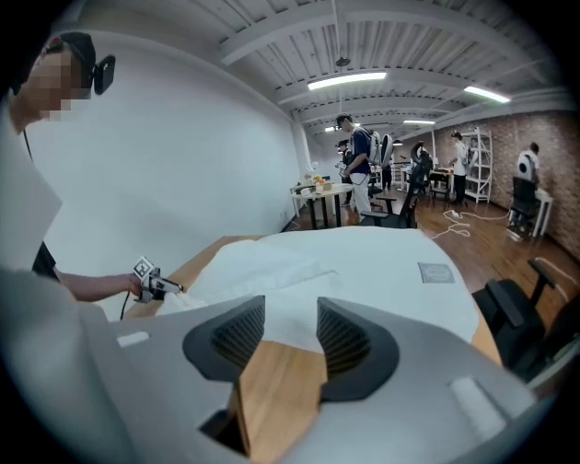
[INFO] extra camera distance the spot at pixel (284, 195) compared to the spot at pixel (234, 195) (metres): 1.32
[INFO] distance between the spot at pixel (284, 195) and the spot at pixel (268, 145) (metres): 1.04
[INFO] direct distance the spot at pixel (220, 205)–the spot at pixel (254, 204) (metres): 0.60
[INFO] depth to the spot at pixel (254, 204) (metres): 1.87
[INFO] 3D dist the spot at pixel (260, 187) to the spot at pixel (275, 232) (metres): 0.82
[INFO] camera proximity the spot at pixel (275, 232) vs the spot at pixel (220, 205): spot at pixel (220, 205)
